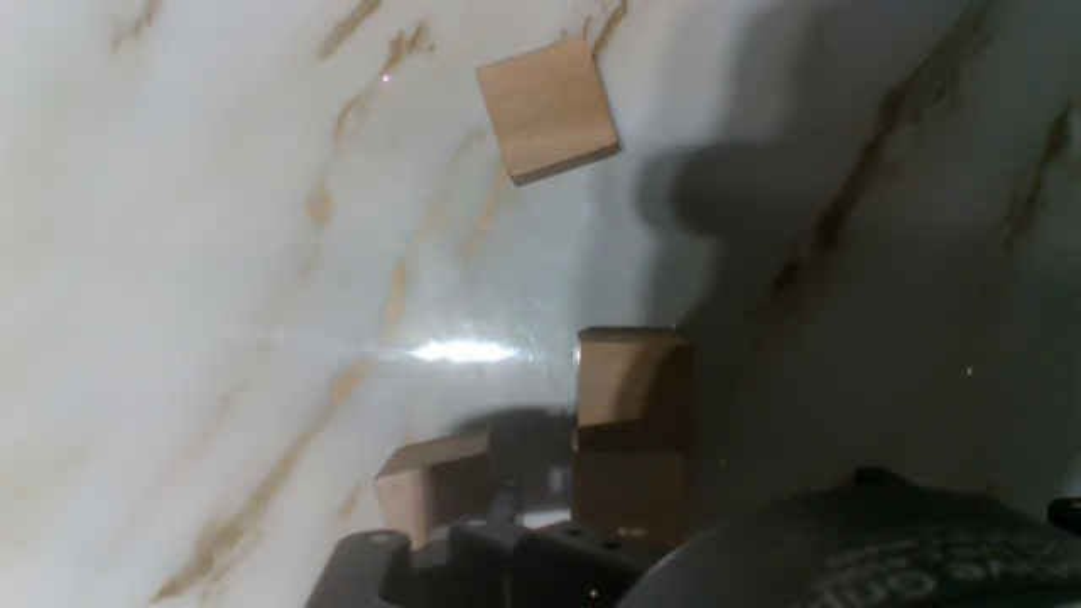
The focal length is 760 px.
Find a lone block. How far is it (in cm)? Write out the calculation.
Pixel: (544, 110)
Edge pixels: (493, 129), (604, 92)
Span in the image = sqrt((604 - 493)^2 + (129 - 92)^2) = 117 px
Actual span: about 3.0 cm
Distance = focal length * actual span / span in the image = 760 * 3.0 / 117 = 19.5 cm
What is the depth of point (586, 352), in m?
0.203
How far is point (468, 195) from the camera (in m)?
0.228
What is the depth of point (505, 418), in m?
0.232
